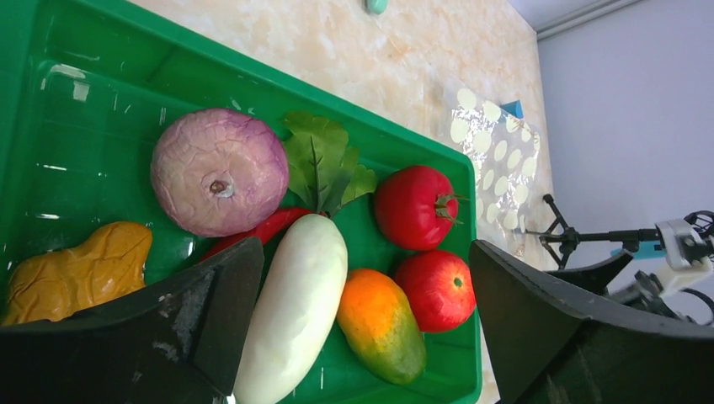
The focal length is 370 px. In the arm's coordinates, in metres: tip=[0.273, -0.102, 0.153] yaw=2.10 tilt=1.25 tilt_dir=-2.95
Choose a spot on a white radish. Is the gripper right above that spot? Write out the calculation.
White radish: pixel (298, 299)
Spot straight below the gripper: (218, 264)
Error right in the image: about 0.031 m
Error up in the image: about -0.023 m
Image right, in the arm's axes = (cos(yaw), sin(yaw)) = (cos(2.10), sin(2.10)) = (-0.505, 0.863)
Image up, in the arm's axes = (-sin(yaw), cos(yaw)) = (-0.863, -0.505)
Move = error right * image right + error up * image up = 0.031 * (-0.505, 0.863) + (-0.023) * (-0.863, -0.505) = (0.004, 0.038) m
New position = tip + move = (0.273, -0.102) + (0.004, 0.038) = (0.277, -0.064) m
Distance to move = sqrt(0.004^2 + 0.038^2) = 0.038 m
Lined up (within 0.02 m)? 0.038 >= 0.02, so no
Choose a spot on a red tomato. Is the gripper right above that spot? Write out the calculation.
Red tomato: pixel (415, 198)
Spot straight below the gripper: (218, 264)
Error right in the image: about 0.138 m
Error up in the image: about 0.060 m
Image right, in the arm's axes = (cos(yaw), sin(yaw)) = (cos(2.10), sin(2.10)) = (-0.505, 0.863)
Image up, in the arm's axes = (-sin(yaw), cos(yaw)) = (-0.863, -0.505)
Move = error right * image right + error up * image up = 0.138 * (-0.505, 0.863) + 0.060 * (-0.863, -0.505) = (-0.121, 0.089) m
New position = tip + move = (0.273, -0.102) + (-0.121, 0.089) = (0.152, -0.013) m
Distance to move = sqrt((-0.121)^2 + 0.089^2) = 0.150 m
Lined up (within 0.02 m)? 0.150 >= 0.02, so no
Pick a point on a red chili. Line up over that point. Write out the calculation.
Red chili: pixel (284, 218)
Spot straight below the gripper: (218, 264)
Error right in the image: about 0.034 m
Error up in the image: about 0.032 m
Image right, in the arm's axes = (cos(yaw), sin(yaw)) = (cos(2.10), sin(2.10)) = (-0.505, 0.863)
Image up, in the arm's axes = (-sin(yaw), cos(yaw)) = (-0.863, -0.505)
Move = error right * image right + error up * image up = 0.034 * (-0.505, 0.863) + 0.032 * (-0.863, -0.505) = (-0.045, 0.013) m
New position = tip + move = (0.273, -0.102) + (-0.045, 0.013) = (0.228, -0.089) m
Distance to move = sqrt((-0.045)^2 + 0.013^2) = 0.047 m
Lined up already (within 0.02 m)? 0.047 >= 0.02, so no
